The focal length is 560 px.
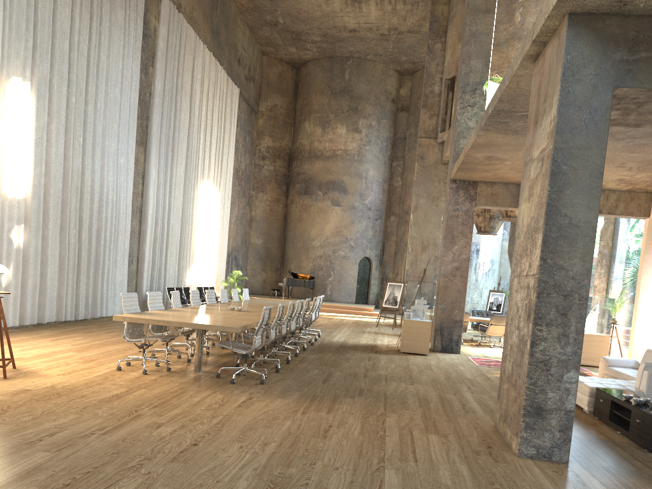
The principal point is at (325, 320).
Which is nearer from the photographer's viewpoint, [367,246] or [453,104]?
[453,104]

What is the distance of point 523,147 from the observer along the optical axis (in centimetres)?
917

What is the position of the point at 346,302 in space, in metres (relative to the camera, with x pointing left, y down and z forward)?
(-0.95, -0.85, 26.45)

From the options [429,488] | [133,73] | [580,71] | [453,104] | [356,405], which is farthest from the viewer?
[453,104]

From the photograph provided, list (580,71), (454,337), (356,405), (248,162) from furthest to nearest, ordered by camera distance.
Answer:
(248,162) > (454,337) > (356,405) > (580,71)

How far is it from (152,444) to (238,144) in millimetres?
21026

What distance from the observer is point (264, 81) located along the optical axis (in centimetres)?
2634

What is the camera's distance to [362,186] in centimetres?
2615

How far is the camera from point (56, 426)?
476cm

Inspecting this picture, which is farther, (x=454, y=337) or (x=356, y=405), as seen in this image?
(x=454, y=337)

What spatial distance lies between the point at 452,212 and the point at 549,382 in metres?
8.07

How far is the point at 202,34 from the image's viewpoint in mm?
18407

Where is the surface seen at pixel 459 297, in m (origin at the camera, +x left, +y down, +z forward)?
(-2.99, -0.52, 12.52)

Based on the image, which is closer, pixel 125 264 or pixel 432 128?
pixel 125 264

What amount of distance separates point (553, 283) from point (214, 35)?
60.7ft

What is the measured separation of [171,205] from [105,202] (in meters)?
3.77

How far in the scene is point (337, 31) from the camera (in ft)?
75.5

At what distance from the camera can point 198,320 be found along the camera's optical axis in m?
7.22

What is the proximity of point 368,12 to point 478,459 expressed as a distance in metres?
20.8

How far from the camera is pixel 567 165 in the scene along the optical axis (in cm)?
481

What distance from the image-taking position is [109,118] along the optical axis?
12.9 meters

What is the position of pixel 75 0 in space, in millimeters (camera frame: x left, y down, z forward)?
(4956, -6314, 11068)

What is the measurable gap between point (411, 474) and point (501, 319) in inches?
432
